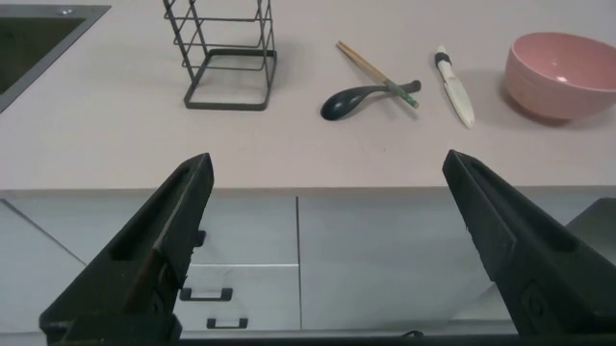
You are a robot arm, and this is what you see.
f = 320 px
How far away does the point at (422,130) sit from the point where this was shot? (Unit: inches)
The depth is 16.2 in.
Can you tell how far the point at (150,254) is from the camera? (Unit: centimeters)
It's roughly 7.9 cm from the lens.
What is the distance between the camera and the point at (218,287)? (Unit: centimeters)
Approximately 60.9 cm.
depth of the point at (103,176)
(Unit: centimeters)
The camera is 34.4 cm from the point at (103,176).
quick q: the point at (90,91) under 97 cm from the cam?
yes
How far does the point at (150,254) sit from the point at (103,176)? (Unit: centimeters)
Close to 32.2 cm.
